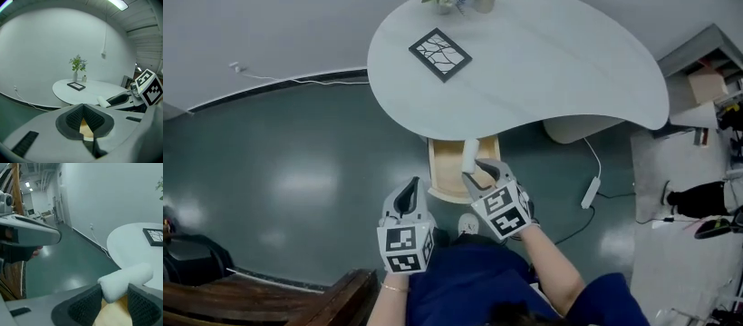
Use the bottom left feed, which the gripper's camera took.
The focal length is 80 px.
The distance from the camera to the spot at (x=78, y=238) exceeds that to the roll at (x=126, y=279) by 2.04 meters.
The depth at the spot at (x=49, y=175) is 4.00 meters.
The camera's distance to the spot at (x=77, y=197) comes out to 1.71 meters.
The depth at the spot at (x=40, y=211) is 4.72 meters.
The spot at (x=82, y=282) has a depth from the camera of 1.07 meters.
The photo places the spot at (x=103, y=224) at a depth of 1.18 meters.
A straight line from the roll at (x=126, y=279) to the spot at (x=49, y=175) would be 5.70 meters long.
The range from the camera to the spot at (x=105, y=176) is 0.84 meters.
